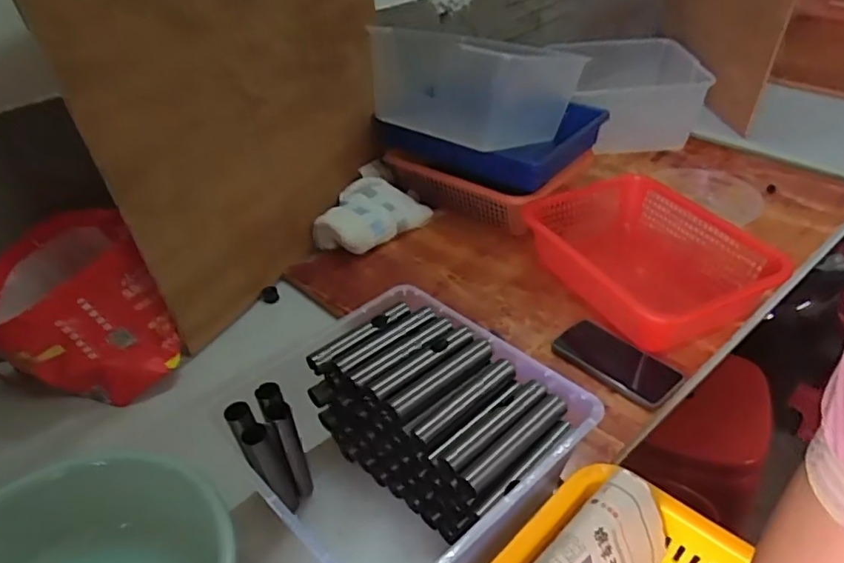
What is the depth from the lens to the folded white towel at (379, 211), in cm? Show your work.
Edge pixels: (317, 248), (417, 201)
Real size across the view ≈ 19.6 cm
Size in pixels = √((417 − 317)² + (248 − 201)²) = 110 px
Focal length ≈ 560 px
Depth = focal length × real size ÷ size in pixels = 560 × 19.6 ÷ 110 = 99.8 cm
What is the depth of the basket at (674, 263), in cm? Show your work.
Edge pixels: (539, 200), (743, 319)
Real size across the view ≈ 36.0 cm
Size in pixels = √((743 − 539)² + (319 − 200)²) = 236 px
Depth = focal length × real size ÷ size in pixels = 560 × 36.0 ÷ 236 = 85.4 cm
